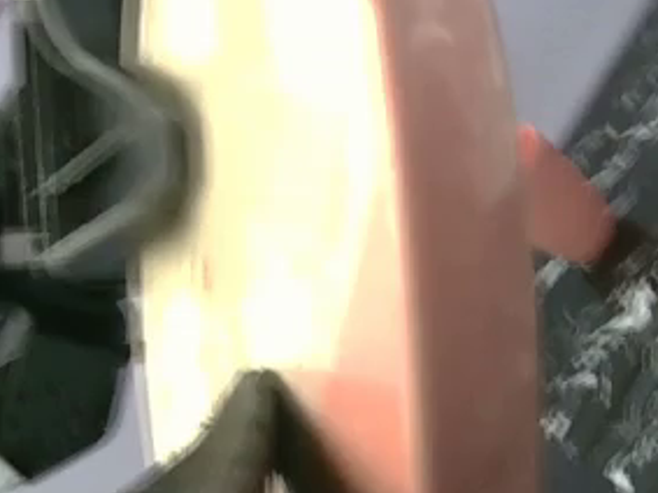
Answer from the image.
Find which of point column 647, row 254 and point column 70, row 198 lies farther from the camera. Point column 647, row 254.
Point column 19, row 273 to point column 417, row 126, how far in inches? Approximately 12.7 inches.
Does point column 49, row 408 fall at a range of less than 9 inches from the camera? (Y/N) N.
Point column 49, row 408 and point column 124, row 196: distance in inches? Approximately 7.1 inches.
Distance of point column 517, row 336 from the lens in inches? Approximately 3.2 inches.
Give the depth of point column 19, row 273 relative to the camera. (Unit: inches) Approximately 14.7 inches.
